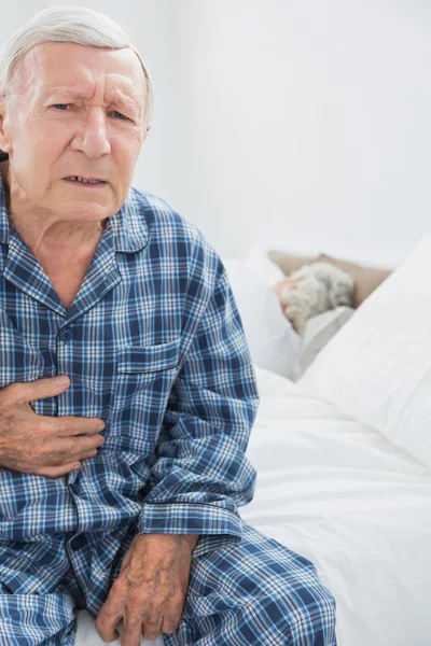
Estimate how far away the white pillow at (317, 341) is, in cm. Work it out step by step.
Edge pixels: (352, 308), (293, 379)
Physical span ≈ 25.7 cm
Span in pixels = √((352 - 293)² + (379 - 308)²) = 92 px
Focal length ≈ 730 px
Distance = focal length · physical span / span in pixels = 730 · 25.7 / 92 = 203.9 cm
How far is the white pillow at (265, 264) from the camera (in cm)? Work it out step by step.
Edge pixels: (251, 250), (283, 279)
Physical span ≈ 15.1 cm
Span in pixels = √((283 - 251)² + (279 - 250)²) = 43 px
Distance = focal length · physical span / span in pixels = 730 · 15.1 / 43 = 256.3 cm
